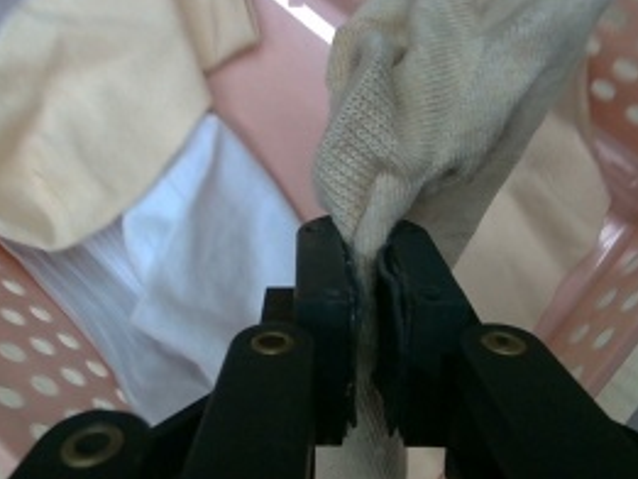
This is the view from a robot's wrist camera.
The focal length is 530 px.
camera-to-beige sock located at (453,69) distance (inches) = 3
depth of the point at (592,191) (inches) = 7
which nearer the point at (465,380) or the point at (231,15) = point at (465,380)
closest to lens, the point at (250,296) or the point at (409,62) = point at (409,62)
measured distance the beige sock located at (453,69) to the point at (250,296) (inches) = 5
